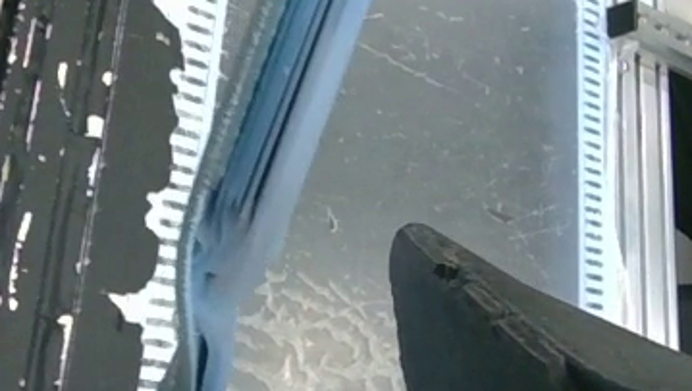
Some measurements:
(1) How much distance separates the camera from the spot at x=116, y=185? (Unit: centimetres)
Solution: Around 44.6 cm
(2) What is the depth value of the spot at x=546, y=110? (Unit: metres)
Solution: Around 0.695 m
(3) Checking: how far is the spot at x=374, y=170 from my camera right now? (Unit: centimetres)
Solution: Around 56.8 cm
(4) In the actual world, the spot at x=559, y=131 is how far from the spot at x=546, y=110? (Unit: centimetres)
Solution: Around 2.1 cm
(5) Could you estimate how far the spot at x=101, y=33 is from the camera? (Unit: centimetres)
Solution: Around 45.5 cm
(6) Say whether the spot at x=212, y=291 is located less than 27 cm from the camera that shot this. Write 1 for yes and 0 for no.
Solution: 1
